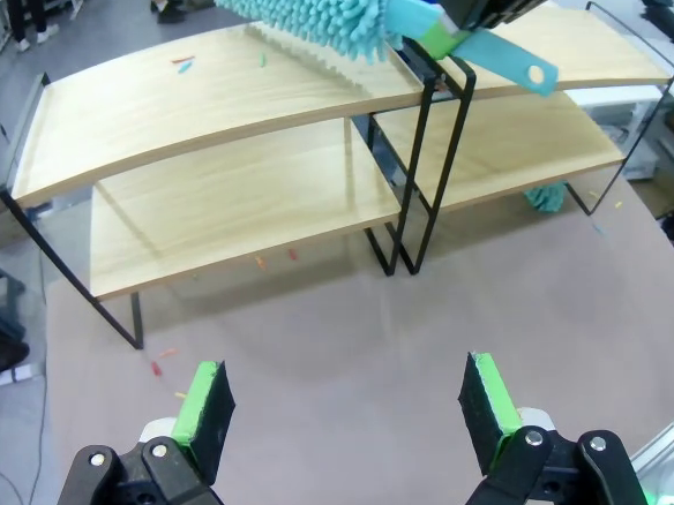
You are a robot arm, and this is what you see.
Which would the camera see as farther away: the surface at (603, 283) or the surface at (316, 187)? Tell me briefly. The surface at (603, 283), by depth.
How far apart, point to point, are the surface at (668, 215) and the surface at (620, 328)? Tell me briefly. Around 1642 mm.
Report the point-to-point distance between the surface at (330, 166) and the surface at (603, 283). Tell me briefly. 518 mm
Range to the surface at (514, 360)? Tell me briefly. Somewhere near 573 mm.
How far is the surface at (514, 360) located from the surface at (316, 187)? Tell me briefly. Estimated: 381 mm.
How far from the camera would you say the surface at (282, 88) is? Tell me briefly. It's roughly 364 mm from the lens.
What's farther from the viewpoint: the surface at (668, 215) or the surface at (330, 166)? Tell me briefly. The surface at (668, 215), it's more distant.
